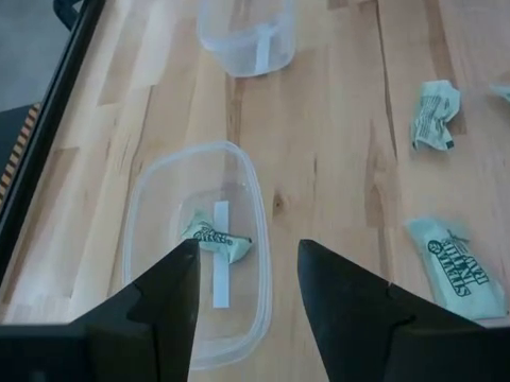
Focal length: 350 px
Query: What do the fingertips have to move, sideways, up/down and forward/back, to reach the green packet near (469, 295)?
Result: right: 0.127 m / down: 0.061 m / forward: 0.060 m
